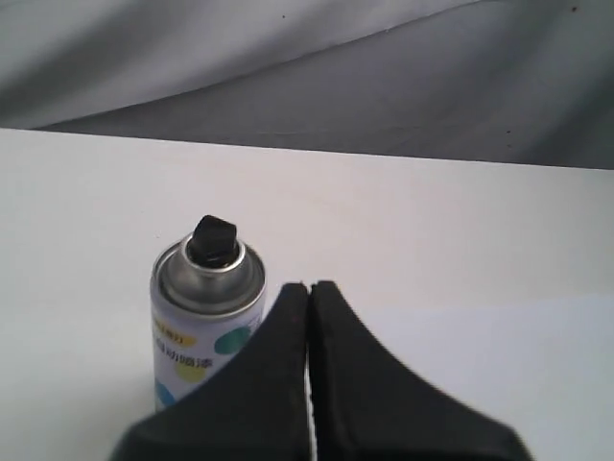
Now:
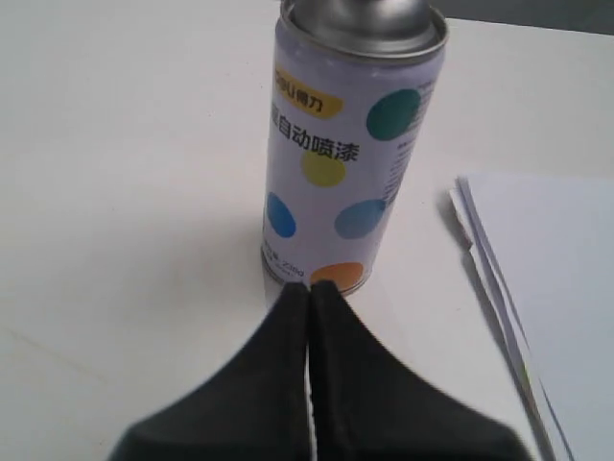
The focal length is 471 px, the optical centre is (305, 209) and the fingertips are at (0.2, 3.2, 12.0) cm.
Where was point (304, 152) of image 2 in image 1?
[175, 362]
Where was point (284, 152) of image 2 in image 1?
[163, 359]
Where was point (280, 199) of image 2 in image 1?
[164, 385]
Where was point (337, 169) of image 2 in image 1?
[199, 373]
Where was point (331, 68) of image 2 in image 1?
[187, 322]
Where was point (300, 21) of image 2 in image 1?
[167, 291]
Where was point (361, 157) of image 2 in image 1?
[214, 365]
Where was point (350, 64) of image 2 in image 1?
[200, 320]
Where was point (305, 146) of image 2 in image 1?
[175, 359]
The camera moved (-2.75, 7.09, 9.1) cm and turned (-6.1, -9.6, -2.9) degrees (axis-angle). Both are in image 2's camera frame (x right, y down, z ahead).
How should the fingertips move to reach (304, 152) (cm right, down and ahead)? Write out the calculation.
Match in image 1: (175, 362)
Lens distortion: small
Corrected for the turn = (175, 362) rotated by (6.1, 9.6, 2.9) degrees = (253, 300)
Shift in y = 300 - 152 = 148 px
Pixels from centre = 300 - 209 = 91 px
Depth = (focal length * move down - pixels from centre * move ahead) / shift = (471 * 7.09 - 91 * 9.1) / 148 = (3339.39 - 828.1) / 148 = 2511.29 / 148 = 17.0 cm
Right of the camera = (x - centre x) * depth / focal length = (304 - 305) * 17.0 / 471 = 0.0 cm
Down from the camera = (y - centre y) * depth / focal length = (152 - 209) * 17.0 / 471 = -2.1 cm
From the fingertips = (right, down, depth) - fingertips = (0.0, -2.1, 17.0) - (0.2, 3.2, 12.0) = (-0.2, -5.3, 5.0) cm
Is that point where the fingertips would close? no
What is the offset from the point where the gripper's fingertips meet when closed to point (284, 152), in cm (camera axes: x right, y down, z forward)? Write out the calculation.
Match in image 1: (163, 359)
Lens distortion: small
Corrected for the turn = (163, 359) rotated by (6.1, 9.6, 2.9) degrees = (243, 296)
Shift in y = 296 - 152 = 144 px
Pixels from centre = 296 - 209 = 87 px
Depth = (focal length * move down - pixels from centre * move ahead) / shift = (471 * 7.09 - 87 * 9.1) / 144 = (3339.39 - 791.7) / 144 = 2547.69 / 144 = 17.7 cm
Right of the camera = (x - centre x) * depth / focal length = (284 - 305) * 17.7 / 471 = -0.8 cm
Down from the camera = (y - centre y) * depth / focal length = (152 - 209) * 17.7 / 471 = -2.1 cm
From the fingertips = (right, down, depth) - fingertips = (-0.8, -2.1, 17.7) - (0.2, 3.2, 12.0) = (-1.0, -5.3, 5.7) cm
Is that point where the fingertips would close? no
